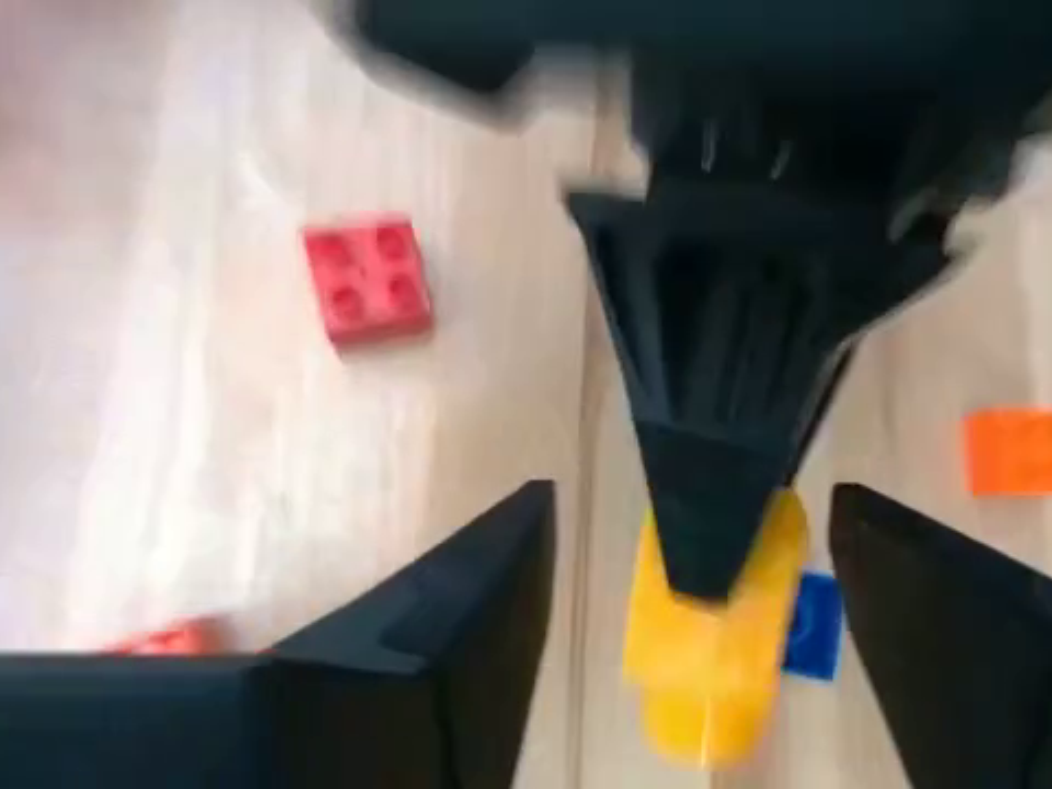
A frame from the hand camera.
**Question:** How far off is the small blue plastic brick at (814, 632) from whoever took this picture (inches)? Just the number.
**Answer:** 8.7

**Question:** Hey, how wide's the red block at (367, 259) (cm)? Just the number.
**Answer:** 3.0

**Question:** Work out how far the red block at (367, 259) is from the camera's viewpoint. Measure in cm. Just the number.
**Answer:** 20.8

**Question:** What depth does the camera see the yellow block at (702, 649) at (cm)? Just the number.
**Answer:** 13.7

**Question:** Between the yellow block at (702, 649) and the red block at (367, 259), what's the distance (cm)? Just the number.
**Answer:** 14.6

